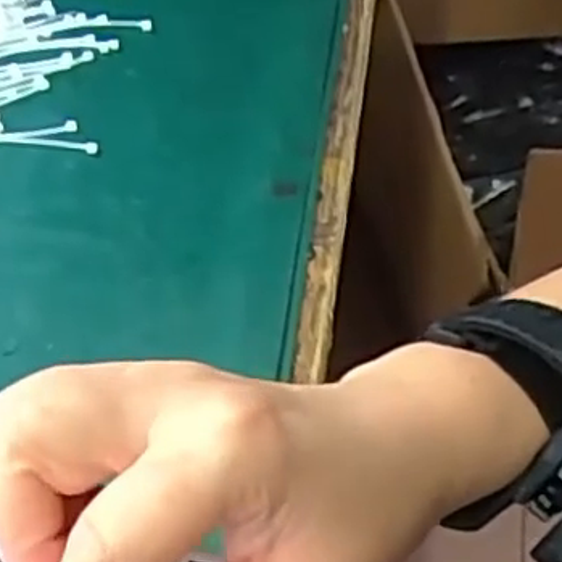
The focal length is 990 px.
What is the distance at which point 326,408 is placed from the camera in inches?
10.04

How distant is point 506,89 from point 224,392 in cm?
127.0

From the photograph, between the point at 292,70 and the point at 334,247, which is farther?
the point at 292,70

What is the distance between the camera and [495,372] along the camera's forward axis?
0.987ft

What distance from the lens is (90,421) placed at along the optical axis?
0.743 feet

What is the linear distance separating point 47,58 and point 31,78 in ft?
0.057

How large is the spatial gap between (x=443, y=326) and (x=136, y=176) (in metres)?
0.176

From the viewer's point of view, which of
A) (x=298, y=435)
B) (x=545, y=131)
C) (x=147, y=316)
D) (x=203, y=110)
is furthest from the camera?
(x=545, y=131)

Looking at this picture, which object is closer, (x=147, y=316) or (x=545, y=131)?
(x=147, y=316)

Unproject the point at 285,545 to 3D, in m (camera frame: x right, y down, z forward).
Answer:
(0.001, 0.063, 0.235)

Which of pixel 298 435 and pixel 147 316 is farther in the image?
pixel 147 316

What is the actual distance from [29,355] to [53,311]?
0.022 meters

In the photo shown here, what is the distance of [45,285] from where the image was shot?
15.56 inches

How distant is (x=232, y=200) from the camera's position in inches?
16.89

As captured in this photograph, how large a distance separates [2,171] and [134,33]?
0.106 m

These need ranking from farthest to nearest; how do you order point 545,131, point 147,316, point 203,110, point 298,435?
point 545,131
point 203,110
point 147,316
point 298,435

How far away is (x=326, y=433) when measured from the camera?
0.792ft

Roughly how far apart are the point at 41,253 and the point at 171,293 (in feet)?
0.202

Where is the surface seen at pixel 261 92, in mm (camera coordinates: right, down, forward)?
(-10, -88, 479)

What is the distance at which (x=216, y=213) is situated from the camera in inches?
16.63

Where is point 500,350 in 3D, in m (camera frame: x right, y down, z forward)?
(0.065, 0.021, 0.306)

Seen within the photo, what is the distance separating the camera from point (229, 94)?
1.561 feet

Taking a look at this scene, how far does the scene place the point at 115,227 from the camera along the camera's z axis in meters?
0.416
